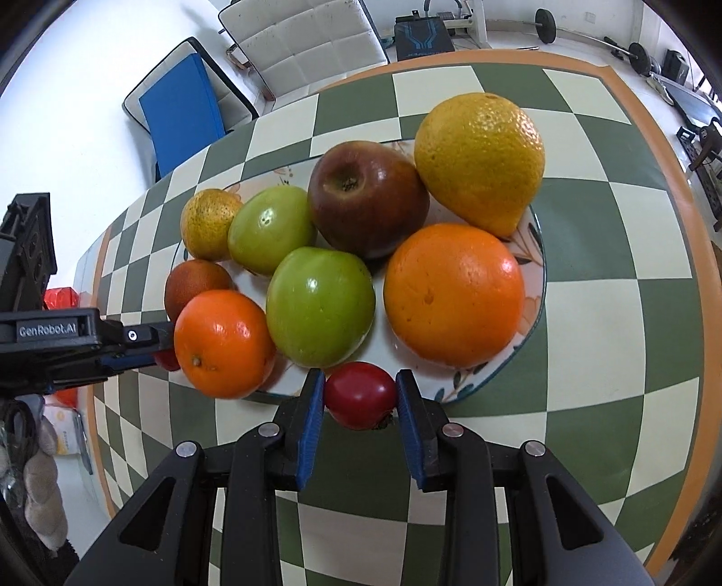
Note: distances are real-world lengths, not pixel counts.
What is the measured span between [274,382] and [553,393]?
6.64 inches

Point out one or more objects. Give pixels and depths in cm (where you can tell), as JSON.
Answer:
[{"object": "blue chair", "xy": [180, 112], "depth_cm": 59.3}, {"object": "big orange", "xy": [453, 293], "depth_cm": 9.9}, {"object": "small red tomato", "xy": [358, 395], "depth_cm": 10.4}, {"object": "green apple", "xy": [320, 307], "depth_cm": 12.1}, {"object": "white padded chair", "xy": [307, 40]}, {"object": "patterned plate", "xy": [534, 252], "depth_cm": 12.1}]

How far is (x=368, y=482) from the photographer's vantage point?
0.506ft

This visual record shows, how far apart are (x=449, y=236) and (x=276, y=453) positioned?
3.88 inches

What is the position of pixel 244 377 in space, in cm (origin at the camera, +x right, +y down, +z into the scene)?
(-5.8, 3.7, 13.0)

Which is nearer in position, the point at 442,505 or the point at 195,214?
the point at 442,505

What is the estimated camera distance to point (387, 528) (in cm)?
14.3

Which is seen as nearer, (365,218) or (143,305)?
(365,218)

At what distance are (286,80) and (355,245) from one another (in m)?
0.937

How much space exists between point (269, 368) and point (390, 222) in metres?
0.098

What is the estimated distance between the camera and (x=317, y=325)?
12.2cm

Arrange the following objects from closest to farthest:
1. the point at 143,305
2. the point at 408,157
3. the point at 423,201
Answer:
the point at 423,201, the point at 408,157, the point at 143,305

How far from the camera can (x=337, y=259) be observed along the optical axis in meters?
0.128

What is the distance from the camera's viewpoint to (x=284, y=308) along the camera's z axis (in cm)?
12.4

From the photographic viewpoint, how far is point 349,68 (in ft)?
2.109

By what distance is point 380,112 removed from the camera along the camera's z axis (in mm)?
202

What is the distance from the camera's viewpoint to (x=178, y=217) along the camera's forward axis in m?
0.276

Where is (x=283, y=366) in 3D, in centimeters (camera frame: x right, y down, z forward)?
(-4.8, 3.8, 16.9)
